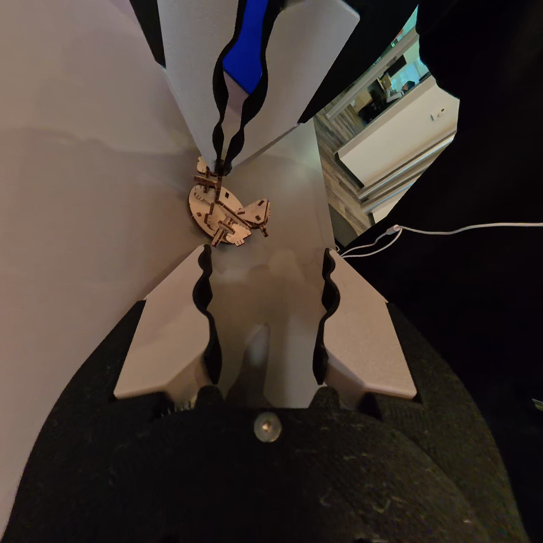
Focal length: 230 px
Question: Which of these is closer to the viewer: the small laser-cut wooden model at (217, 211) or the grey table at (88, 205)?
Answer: The grey table

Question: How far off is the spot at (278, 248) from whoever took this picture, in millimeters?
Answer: Approx. 221 millimeters

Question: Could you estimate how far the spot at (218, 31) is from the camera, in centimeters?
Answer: Approx. 7.7 centimeters

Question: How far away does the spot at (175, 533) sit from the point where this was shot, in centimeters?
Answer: Approx. 3.7 centimeters

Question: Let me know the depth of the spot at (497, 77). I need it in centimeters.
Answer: Approx. 19.9 centimeters

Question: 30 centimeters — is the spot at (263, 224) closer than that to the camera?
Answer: Yes

